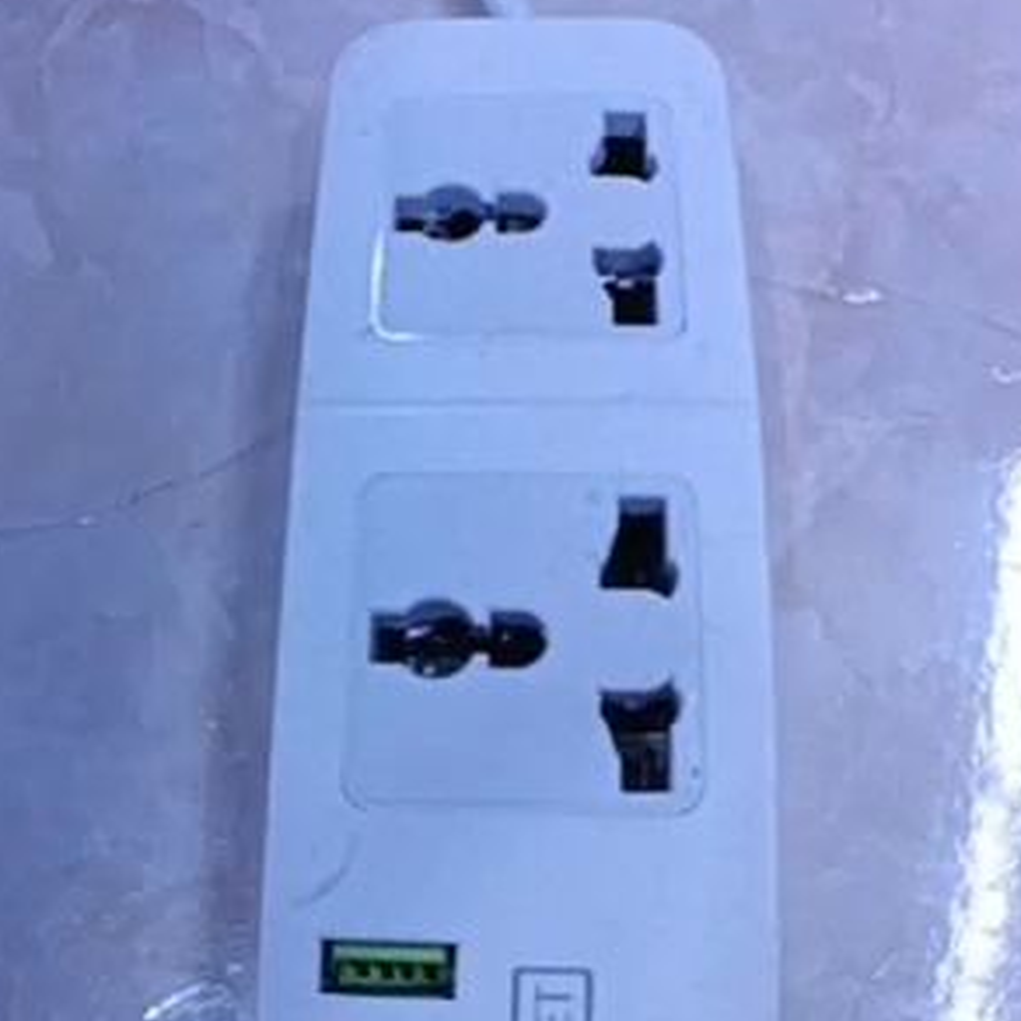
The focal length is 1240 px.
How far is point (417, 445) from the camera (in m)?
0.125
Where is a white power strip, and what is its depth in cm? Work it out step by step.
Pixel: (519, 907)
Endpoints: (274, 722), (770, 722)
Span in pixels = 770 - 274 = 496 px
True span ≈ 4.7 cm
Distance from the camera = focal length * true span / span in pixels = 1240 * 4.7 / 496 = 11.8 cm
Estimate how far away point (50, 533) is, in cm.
16.1
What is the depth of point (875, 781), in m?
0.140
